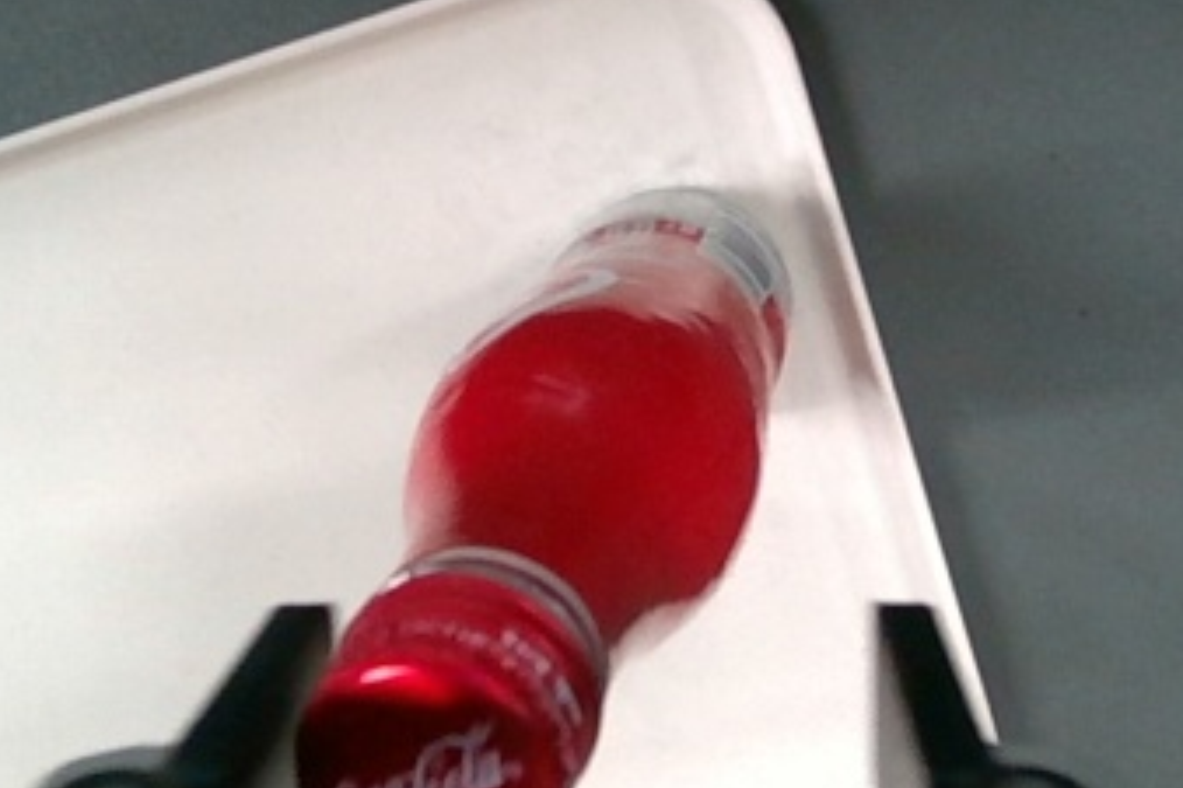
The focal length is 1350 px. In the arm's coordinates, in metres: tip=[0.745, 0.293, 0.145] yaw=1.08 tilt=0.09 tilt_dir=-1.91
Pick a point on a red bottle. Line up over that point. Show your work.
Red bottle: at (589, 446)
Going straight down, the gripper lands at: (586, 664)
Offset right in the image ≈ -0.002 m
Offset up in the image ≈ 0.019 m
Image right, in the arm's axes = (cos(yaw), sin(yaw)) = (cos(1.08), sin(1.08)) = (0.471, 0.882)
Image up, in the arm's axes = (-sin(yaw), cos(yaw)) = (-0.882, 0.471)
Move = offset right · image right + offset up · image up = -0.002 · (0.471, 0.882) + 0.019 · (-0.882, 0.471) = (-0.018, 0.007) m
New position = tip + move = (0.745, 0.293) + (-0.018, 0.007) = (0.727, 0.300) m
Distance to move = √((-0.018)² + 0.007²) = 0.019 m
Lined up to begin with (within 0.02 m)? 0.019 < 0.02, so yes
